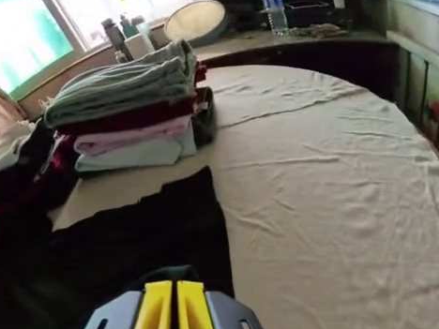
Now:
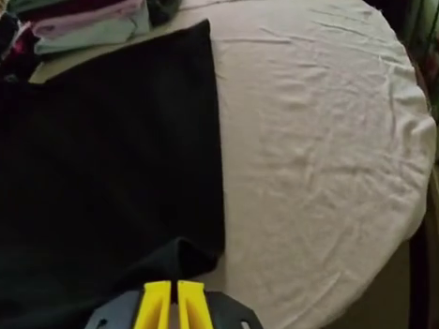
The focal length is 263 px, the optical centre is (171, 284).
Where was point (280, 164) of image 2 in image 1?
[367, 297]
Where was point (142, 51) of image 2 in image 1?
[197, 176]
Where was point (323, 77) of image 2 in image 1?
[377, 195]
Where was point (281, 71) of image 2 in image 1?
[341, 195]
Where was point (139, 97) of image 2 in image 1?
[210, 230]
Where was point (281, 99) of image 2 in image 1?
[351, 227]
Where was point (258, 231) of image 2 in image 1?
out of view
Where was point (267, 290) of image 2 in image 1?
out of view
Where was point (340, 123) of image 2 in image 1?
[405, 243]
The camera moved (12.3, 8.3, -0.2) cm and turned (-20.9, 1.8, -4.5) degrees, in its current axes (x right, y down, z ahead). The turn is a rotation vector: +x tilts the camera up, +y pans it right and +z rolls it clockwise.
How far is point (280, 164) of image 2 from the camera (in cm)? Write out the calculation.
In image 1: (367, 297)
Lens distortion: too large to triangulate
Depth by eye ~ 30.4 cm
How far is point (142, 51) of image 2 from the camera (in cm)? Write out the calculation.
In image 1: (197, 176)
Lens distortion: too large to triangulate
Depth by eye ~ 40.9 cm
